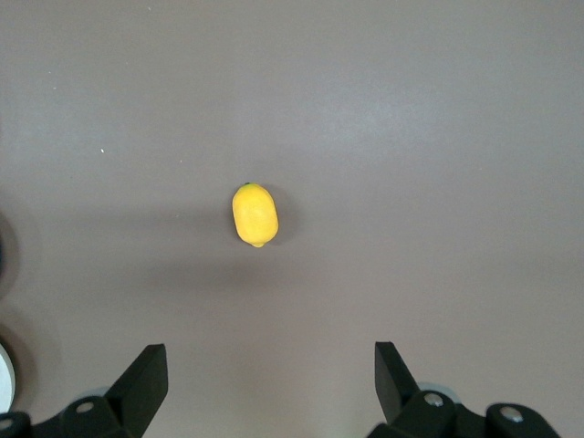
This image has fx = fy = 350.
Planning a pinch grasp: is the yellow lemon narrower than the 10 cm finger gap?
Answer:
yes
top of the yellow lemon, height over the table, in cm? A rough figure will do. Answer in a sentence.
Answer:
Measured up from the table, the highest point of the yellow lemon is at 6 cm.
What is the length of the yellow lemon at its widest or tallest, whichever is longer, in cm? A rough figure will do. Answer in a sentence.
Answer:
In the real world, the longest dimension of the yellow lemon is about 9 cm.
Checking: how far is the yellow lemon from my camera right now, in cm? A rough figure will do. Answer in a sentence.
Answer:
The yellow lemon sits 48 cm from the camera.
